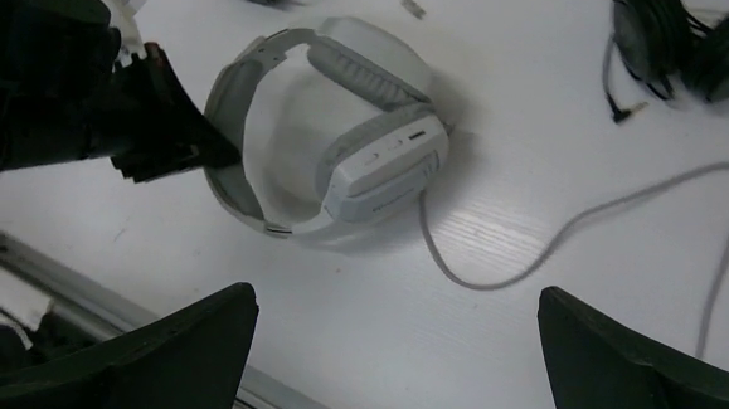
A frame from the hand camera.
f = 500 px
If the gripper were directly over the small black headset at 661,40 but should be over the earcup at 382,125, which way should it shift to correct the error, left or right? Return JSON.
=> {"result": "left"}
Would pulling the small black headset at 661,40 to the left bring it closer to the centre of the photo? Return JSON.
=> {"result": "yes"}
